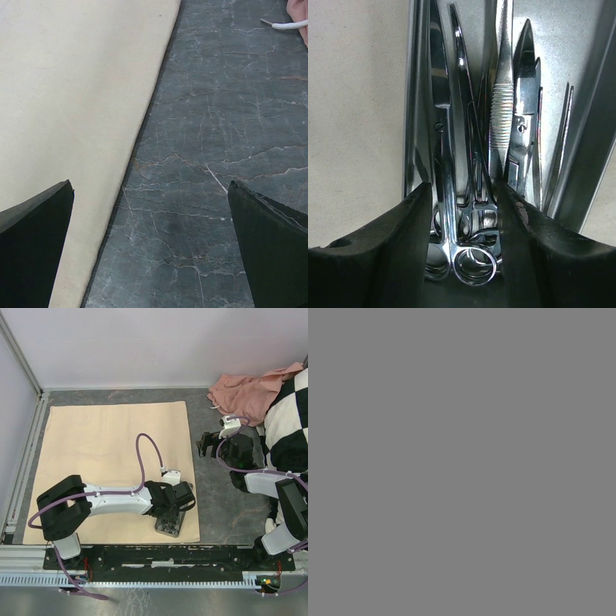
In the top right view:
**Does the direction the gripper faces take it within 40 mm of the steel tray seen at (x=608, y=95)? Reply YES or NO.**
NO.

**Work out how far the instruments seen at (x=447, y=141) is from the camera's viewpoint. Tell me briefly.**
About 140 mm from the camera.

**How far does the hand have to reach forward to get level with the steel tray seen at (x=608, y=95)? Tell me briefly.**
Close to 28 mm.

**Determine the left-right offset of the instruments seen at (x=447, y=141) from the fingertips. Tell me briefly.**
Around 8 mm left.

